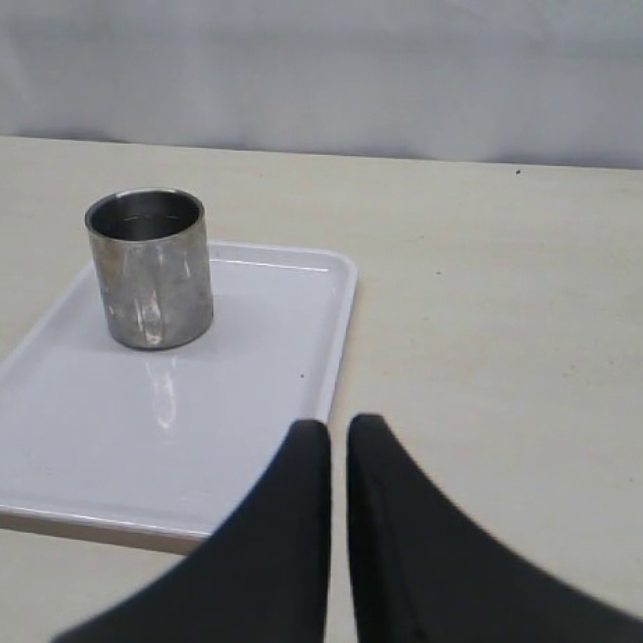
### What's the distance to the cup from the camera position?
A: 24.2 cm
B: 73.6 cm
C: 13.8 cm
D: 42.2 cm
D: 42.2 cm

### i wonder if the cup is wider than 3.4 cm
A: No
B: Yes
B: Yes

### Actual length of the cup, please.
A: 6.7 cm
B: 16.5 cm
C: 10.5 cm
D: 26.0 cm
C: 10.5 cm

